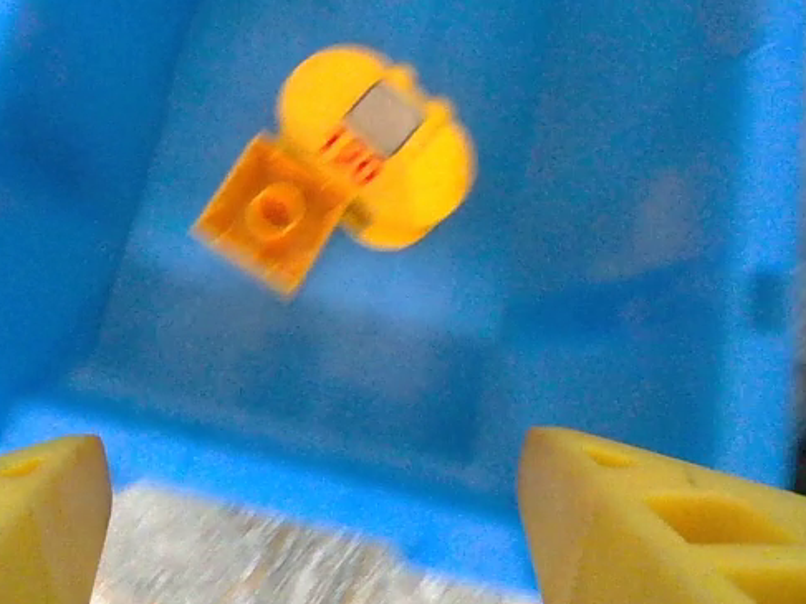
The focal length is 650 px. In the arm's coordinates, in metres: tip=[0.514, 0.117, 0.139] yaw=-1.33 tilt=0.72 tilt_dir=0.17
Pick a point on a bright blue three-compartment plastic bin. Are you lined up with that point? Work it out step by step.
Bright blue three-compartment plastic bin: at (62, 15)
Going straight down, the gripper lands at: (295, 433)
Gap right in the picture: about -0.048 m
Gap up in the picture: about 0.085 m
Picture right, in the arm's axes = (cos(yaw), sin(yaw)) = (cos(-1.33), sin(-1.33)) = (0.238, -0.971)
Picture up, in the arm's axes = (-sin(yaw), cos(yaw)) = (0.971, 0.238)
Move = gap right * picture right + gap up * picture up = -0.048 * (0.238, -0.971) + 0.085 * (0.971, 0.238) = (0.071, 0.067) m
Target = tip + move = (0.514, 0.117) + (0.071, 0.067) = (0.585, 0.184) m
Distance to move = sqrt(0.071^2 + 0.067^2) = 0.098 m
Lined up (within 0.02 m)? 0.098 >= 0.02, so no
